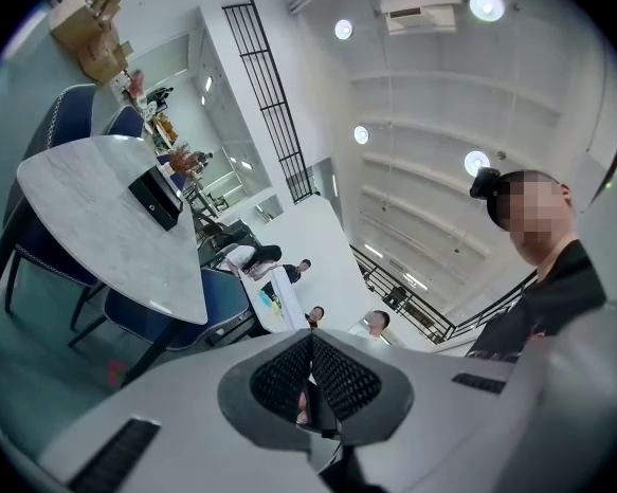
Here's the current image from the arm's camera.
the camera and pixel (254, 265) less than 10 feet apart? Return a boolean.
True
Tell me if pixel (373, 166) is farther away than pixel (414, 165). Return a boolean.
True
What distance is pixel (267, 315) from the camera at? Give it in feet. Digits only.
4.1
